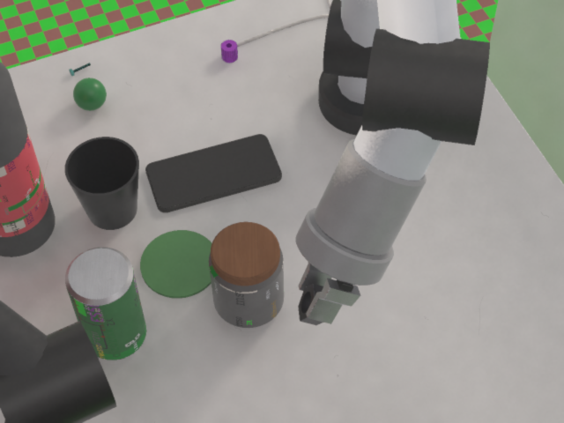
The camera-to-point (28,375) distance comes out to 71.0 cm.
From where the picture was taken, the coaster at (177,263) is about 121.0 cm away.
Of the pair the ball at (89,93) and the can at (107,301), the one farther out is the ball.
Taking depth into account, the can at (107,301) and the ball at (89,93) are 35.0 cm apart.
